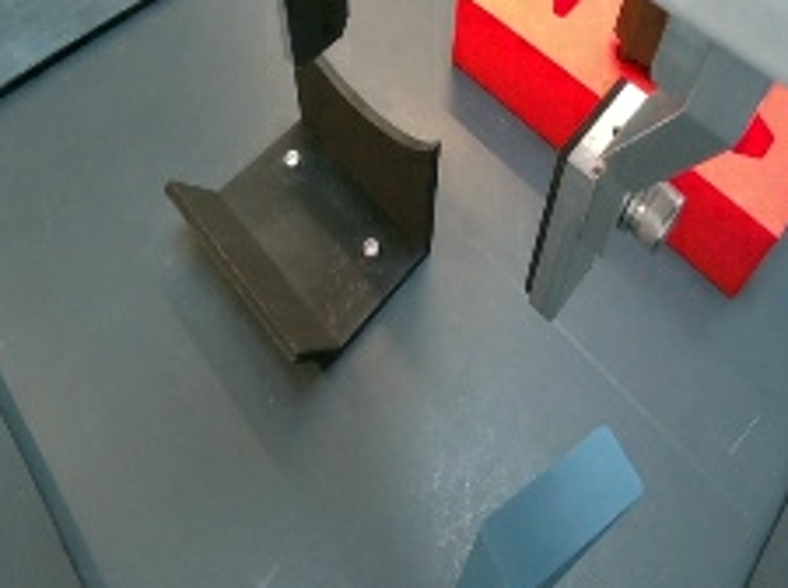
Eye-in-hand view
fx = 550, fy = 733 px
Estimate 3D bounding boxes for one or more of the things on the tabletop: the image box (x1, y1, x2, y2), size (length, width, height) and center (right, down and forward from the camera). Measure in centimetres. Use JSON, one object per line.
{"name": "black plastic holder", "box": [165, 60, 441, 360], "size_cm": [11.8, 10.5, 6.1], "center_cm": [-5.4, -4.4, 31.9]}

